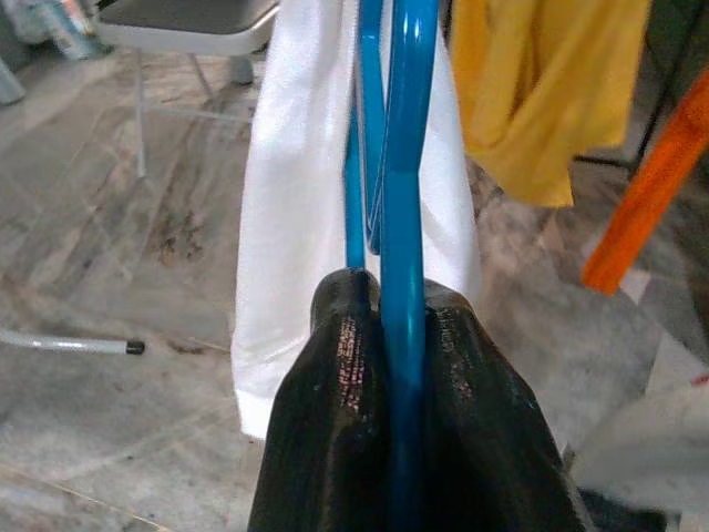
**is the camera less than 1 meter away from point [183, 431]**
Yes

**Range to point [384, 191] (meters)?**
0.076 meters

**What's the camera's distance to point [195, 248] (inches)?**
38.9 inches

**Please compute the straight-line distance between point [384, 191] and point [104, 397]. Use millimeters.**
882 millimeters

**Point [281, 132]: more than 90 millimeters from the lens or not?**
Yes

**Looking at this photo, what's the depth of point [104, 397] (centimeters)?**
79.2 centimeters

